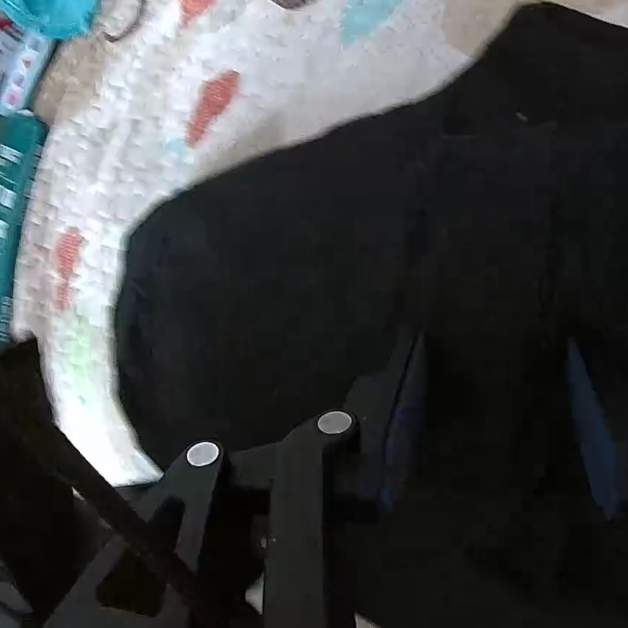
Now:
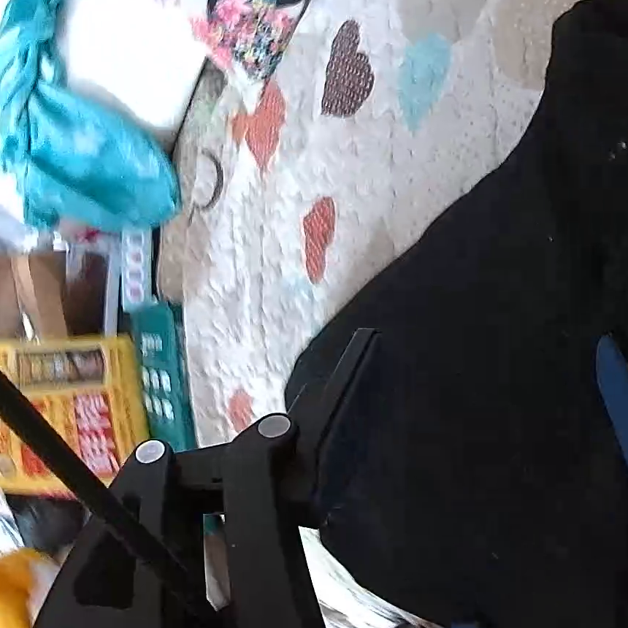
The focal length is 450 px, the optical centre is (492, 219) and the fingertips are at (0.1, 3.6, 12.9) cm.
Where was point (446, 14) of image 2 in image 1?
out of view
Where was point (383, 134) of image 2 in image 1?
[313, 37]
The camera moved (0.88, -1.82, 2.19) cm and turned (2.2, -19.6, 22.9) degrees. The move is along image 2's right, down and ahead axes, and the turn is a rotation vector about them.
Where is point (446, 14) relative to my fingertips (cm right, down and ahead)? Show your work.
Same point in image 1: out of view, so can't triangulate
Depth by eye ≈ 22.8 cm
Right of the camera ≈ -2.5 cm
Down from the camera ≈ -11.3 cm
Offset = (right, down, depth) - fingertips = (-2.5, -11.3, 22.8) - (0.1, 3.6, 12.9) = (-2.6, -14.9, 9.9) cm
Between the fingers? no
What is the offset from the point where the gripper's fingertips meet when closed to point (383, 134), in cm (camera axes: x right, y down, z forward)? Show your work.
Same point in image 1: (313, 37)
Lens distortion: too large to triangulate
Depth by eye ≈ 26.4 cm
Right of the camera ≈ -6.6 cm
Down from the camera ≈ -5.2 cm
Offset = (right, down, depth) - fingertips = (-6.6, -5.2, 26.4) - (0.1, 3.6, 12.9) = (-6.7, -8.8, 13.5) cm
Between the fingers? no
